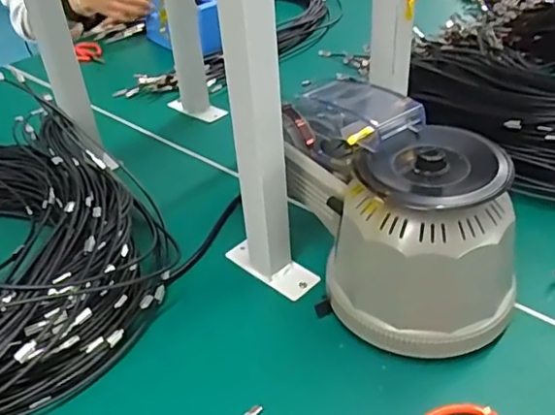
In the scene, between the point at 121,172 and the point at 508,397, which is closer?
the point at 508,397

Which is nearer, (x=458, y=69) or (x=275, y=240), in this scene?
(x=275, y=240)

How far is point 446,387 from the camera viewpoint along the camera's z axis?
435mm

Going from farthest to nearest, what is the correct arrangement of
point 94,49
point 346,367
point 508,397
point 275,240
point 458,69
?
1. point 94,49
2. point 458,69
3. point 275,240
4. point 346,367
5. point 508,397

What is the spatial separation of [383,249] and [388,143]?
0.091 meters

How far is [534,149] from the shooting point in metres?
0.615

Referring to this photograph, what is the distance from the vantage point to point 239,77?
0.422 metres

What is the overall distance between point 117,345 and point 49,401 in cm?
6.7

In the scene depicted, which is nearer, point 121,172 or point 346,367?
point 346,367

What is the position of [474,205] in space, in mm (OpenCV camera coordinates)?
(146, -2, 410)

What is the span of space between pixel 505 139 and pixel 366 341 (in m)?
0.308

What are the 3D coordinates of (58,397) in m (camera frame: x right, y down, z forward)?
(-0.179, 0.155, 0.454)

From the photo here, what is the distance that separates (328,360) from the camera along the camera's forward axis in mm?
470

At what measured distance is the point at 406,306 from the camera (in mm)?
428

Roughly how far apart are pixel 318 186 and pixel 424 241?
0.438 feet

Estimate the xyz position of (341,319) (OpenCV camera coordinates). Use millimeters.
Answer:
(56, 98, 488)

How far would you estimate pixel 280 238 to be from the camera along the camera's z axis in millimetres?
523

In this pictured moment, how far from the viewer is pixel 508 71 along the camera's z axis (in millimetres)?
692

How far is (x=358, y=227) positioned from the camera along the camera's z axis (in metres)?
0.433

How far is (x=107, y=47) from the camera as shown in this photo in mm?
1103

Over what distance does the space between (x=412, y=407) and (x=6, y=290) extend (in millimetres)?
330

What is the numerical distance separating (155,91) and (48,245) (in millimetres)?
474

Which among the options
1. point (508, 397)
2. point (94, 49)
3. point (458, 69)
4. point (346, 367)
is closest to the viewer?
point (508, 397)
